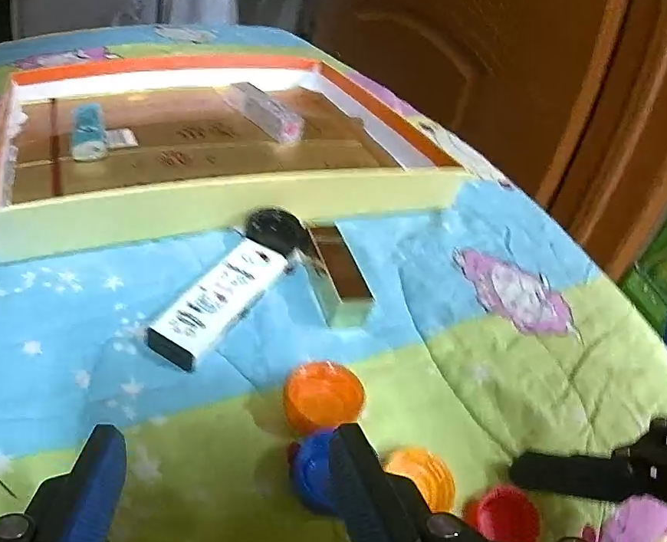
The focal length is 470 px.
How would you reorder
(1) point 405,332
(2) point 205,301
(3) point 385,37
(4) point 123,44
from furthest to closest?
(3) point 385,37 > (4) point 123,44 > (1) point 405,332 > (2) point 205,301

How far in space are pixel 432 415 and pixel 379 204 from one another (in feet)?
0.470

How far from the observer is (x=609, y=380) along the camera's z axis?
24.3 centimetres

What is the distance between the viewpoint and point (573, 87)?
572 millimetres

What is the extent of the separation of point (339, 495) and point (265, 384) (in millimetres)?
85

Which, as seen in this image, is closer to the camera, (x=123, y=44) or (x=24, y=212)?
(x=24, y=212)

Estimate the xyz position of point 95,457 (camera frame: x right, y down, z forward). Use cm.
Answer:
(-5.1, 4.1, 8.8)

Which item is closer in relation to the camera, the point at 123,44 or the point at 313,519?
the point at 313,519

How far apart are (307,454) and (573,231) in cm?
64.9

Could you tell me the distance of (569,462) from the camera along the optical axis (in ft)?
0.521

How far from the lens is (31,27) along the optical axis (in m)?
1.493

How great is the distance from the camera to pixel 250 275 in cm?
21.5

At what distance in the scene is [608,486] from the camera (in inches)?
5.84

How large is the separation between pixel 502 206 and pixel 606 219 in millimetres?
361

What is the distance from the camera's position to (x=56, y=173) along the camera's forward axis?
0.249 meters

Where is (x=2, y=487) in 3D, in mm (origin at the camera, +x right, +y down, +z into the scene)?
(-107, 72, 115)

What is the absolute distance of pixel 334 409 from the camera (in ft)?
0.558

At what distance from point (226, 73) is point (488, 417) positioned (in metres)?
0.367

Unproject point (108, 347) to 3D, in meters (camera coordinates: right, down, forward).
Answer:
(-0.091, 0.031, 0.174)

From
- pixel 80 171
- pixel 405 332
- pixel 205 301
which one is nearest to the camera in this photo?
pixel 205 301

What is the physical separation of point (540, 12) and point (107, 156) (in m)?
0.643

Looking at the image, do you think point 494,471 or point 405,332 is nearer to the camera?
point 494,471

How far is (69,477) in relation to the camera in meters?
0.079
